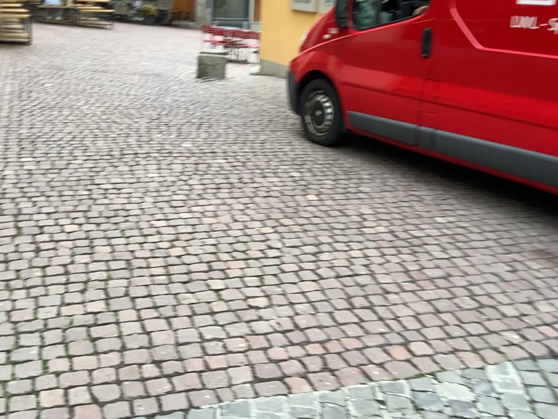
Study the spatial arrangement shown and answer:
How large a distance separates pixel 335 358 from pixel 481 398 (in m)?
0.58

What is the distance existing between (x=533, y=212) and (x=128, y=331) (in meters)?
3.16

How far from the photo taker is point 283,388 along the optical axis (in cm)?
250

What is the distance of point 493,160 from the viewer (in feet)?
14.8

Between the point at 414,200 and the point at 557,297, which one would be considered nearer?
the point at 557,297

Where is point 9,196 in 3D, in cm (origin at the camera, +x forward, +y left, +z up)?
(429, 183, 8)

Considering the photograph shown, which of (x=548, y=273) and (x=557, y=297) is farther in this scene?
(x=548, y=273)

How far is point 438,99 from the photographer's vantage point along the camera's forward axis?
466 cm

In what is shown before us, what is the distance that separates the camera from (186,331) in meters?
2.85

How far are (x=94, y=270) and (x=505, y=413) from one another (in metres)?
2.05

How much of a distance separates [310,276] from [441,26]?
87.5 inches

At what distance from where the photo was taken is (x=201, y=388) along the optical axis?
8.07ft

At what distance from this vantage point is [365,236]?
160 inches

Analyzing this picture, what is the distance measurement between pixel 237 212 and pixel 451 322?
168 centimetres

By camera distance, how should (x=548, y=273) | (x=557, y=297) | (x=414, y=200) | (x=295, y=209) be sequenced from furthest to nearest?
(x=414, y=200) > (x=295, y=209) > (x=548, y=273) > (x=557, y=297)

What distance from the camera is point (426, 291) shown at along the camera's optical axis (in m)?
3.41

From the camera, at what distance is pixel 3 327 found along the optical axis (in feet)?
9.05

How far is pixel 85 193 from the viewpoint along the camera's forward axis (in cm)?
442

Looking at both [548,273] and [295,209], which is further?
[295,209]

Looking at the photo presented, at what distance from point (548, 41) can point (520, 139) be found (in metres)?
0.62

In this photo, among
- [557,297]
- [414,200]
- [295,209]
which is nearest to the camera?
[557,297]

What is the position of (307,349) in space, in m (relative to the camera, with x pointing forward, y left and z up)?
(2.79, -0.12, -0.59)

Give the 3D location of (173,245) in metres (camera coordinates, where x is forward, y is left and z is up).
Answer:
(3.72, 0.61, -0.21)
